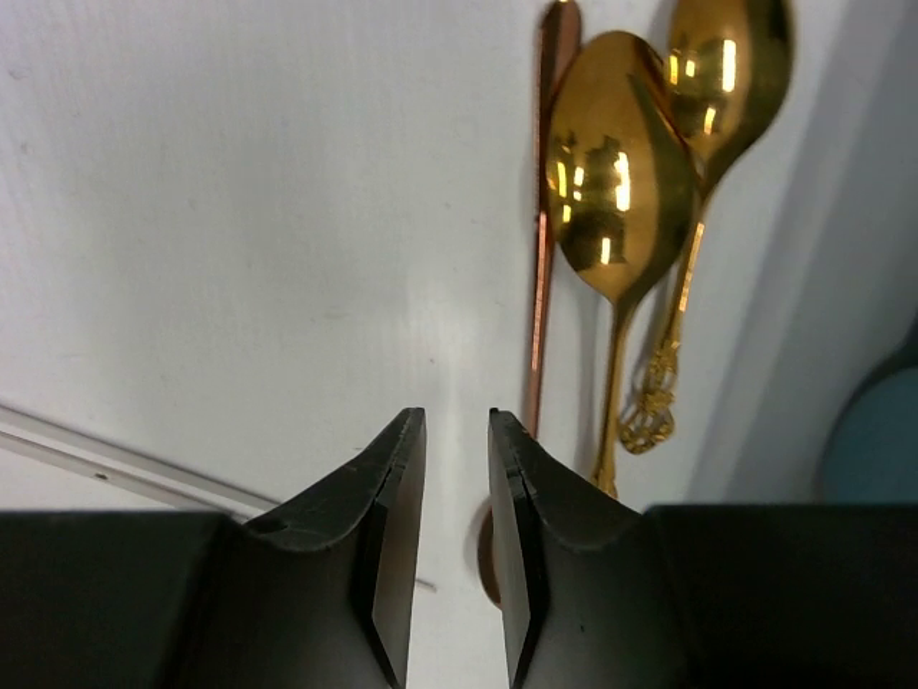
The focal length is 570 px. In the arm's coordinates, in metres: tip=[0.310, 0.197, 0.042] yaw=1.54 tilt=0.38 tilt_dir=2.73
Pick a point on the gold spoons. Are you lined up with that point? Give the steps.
Gold spoons: pixel (617, 172)
Going straight down, the gripper lands at: (438, 350)
Offset right in the picture: about 0.047 m
Offset up in the picture: about 0.057 m
Picture right, in the arm's axes = (cos(yaw), sin(yaw)) = (cos(1.54), sin(1.54)) = (0.031, 1.000)
Picture up, in the arm's axes = (-sin(yaw), cos(yaw)) = (-1.000, 0.031)
Move = offset right * picture right + offset up * picture up = 0.047 * (0.031, 1.000) + 0.057 * (-1.000, 0.031) = (-0.056, 0.049) m
New position = tip + move = (0.310, 0.197) + (-0.056, 0.049) = (0.254, 0.246) m
Length of the move = sqrt((-0.056)^2 + 0.049^2) = 0.074 m
Lined up (within 0.02 m)? 0.074 >= 0.02, so no
